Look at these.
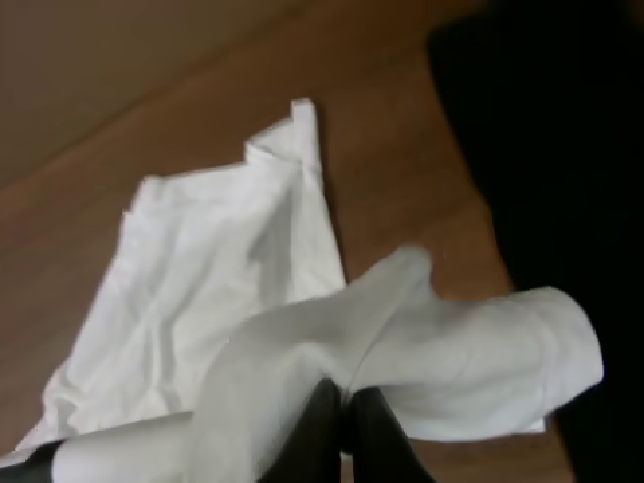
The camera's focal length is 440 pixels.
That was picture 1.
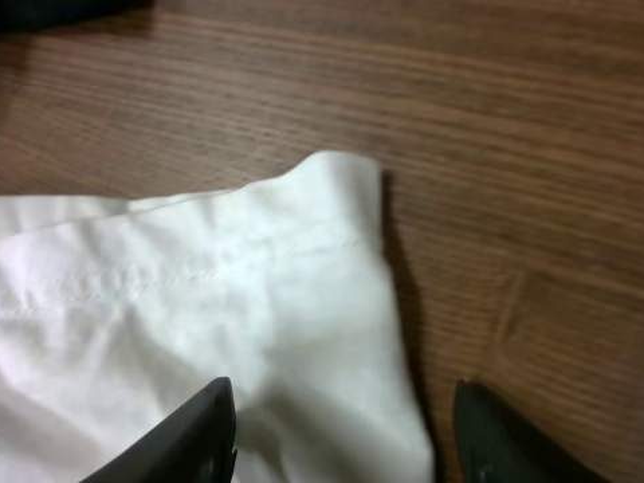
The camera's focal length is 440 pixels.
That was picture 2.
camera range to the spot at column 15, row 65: 0.148 m
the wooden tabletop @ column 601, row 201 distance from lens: 0.093 m
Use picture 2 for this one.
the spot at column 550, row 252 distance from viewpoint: 0.095 m
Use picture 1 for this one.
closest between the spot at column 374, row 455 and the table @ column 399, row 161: the spot at column 374, row 455
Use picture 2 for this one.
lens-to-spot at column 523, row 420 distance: 0.071 m
